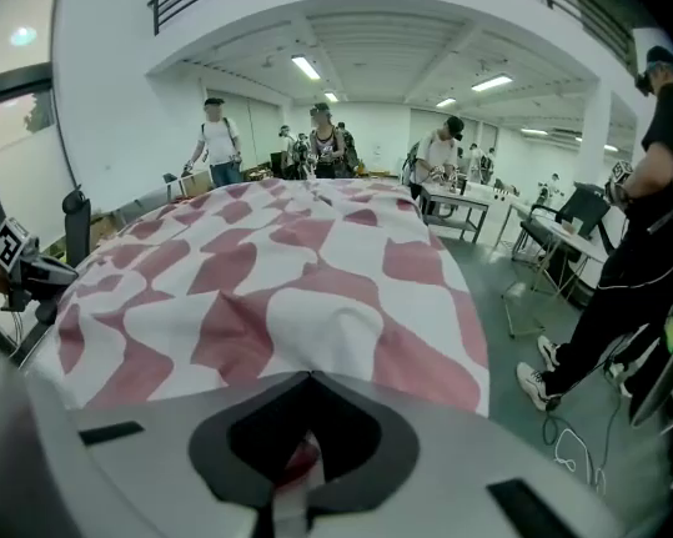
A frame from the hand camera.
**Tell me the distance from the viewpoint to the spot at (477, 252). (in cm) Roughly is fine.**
185cm

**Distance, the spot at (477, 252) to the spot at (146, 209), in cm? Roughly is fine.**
378cm

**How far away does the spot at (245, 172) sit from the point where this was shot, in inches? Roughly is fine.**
161in

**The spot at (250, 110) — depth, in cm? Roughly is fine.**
373cm

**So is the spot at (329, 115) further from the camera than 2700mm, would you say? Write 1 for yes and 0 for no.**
0

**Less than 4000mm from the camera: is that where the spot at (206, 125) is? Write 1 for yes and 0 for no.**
1

